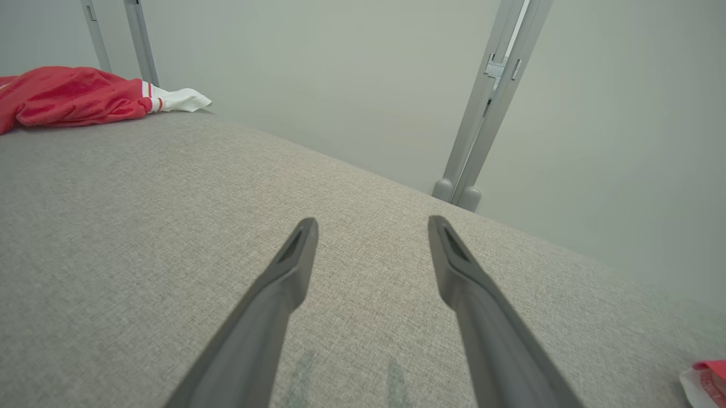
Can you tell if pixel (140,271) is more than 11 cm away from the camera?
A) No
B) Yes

B

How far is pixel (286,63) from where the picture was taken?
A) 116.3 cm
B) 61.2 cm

B

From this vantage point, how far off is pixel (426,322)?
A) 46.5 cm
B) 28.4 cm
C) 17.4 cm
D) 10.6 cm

C

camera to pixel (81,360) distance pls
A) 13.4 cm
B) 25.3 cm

A

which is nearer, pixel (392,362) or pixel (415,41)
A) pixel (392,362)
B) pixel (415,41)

A

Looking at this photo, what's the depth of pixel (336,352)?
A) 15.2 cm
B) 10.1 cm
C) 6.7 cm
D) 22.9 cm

A

